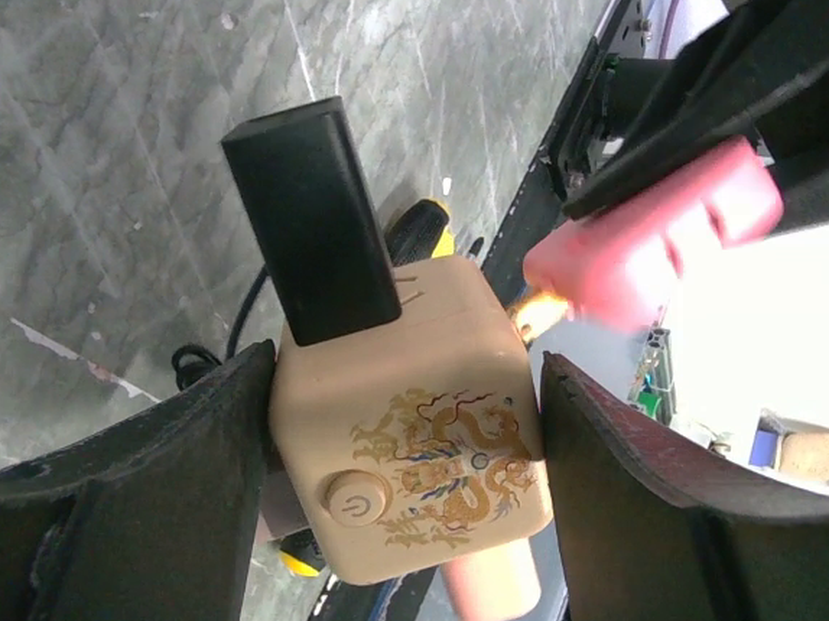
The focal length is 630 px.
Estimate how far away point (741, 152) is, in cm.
14.4
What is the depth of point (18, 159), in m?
0.164
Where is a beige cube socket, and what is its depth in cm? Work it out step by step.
Position in the image: (403, 407)
Endpoints: (284, 457), (532, 380)
Size in pixels = √((532 − 284)² + (457 − 380)²) = 260 px
Actual size ≈ 5.4 cm
Depth = focal length × actual size / size in pixels = 630 × 5.4 / 260 = 13.1 cm
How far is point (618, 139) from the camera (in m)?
0.514
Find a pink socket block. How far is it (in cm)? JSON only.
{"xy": [613, 259], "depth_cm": 13.7}
